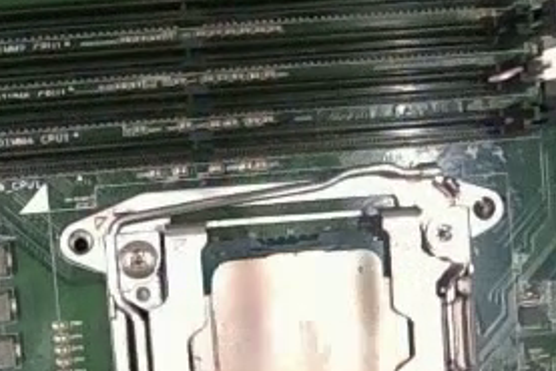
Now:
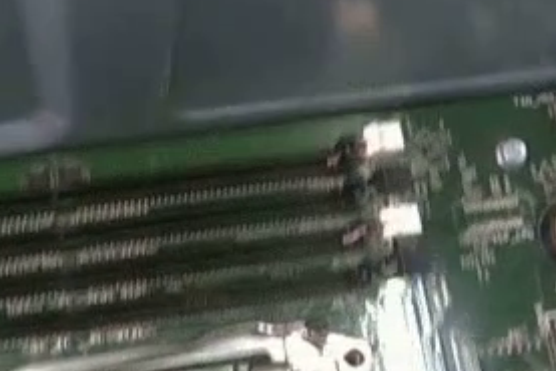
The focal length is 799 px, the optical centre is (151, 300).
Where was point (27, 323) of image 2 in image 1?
[143, 147]
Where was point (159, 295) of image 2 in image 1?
[287, 126]
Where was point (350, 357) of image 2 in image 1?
[480, 207]
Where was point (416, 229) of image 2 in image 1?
out of view
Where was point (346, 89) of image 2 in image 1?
out of view
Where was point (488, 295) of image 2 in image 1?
out of view
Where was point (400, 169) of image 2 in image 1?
out of view
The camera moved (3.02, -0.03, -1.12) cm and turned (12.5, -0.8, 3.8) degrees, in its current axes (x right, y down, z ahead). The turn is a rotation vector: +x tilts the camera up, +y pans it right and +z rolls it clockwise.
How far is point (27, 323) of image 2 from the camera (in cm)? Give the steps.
Match in image 1: (143, 147)
Lens distortion: small
Corrected for the turn = (143, 147) rotated by (-12.5, 0.8, -3.8) degrees = (150, 324)
Disparity in x = 150 − 27 = 123 px
Pixels from centre = 150 − 151 = -1 px
Depth = (focal length × move right − pixels from centre × move ahead) / disparity = (799 × 3.02 − (-1) × (-1.12)) / 123 = (2412.98 − 1.12) / 123 = 2411.86 / 123 = 19.6 cm
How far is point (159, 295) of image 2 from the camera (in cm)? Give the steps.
Match in image 1: (287, 126)
Lens distortion: small
Corrected for the turn = (287, 126) rotated by (-12.5, 0.8, -3.8) degrees = (289, 294)
Disparity in x = 289 − 159 = 130 px
Pixels from centre = 289 − 151 = 138 px
Depth = (focal length × move right − pixels from centre × move ahead) / disparity = (799 × 3.02 − 138 × (-1.12)) / 130 = (2412.98 − (-154.56)) / 130 = 2567.54 / 130 = 19.8 cm
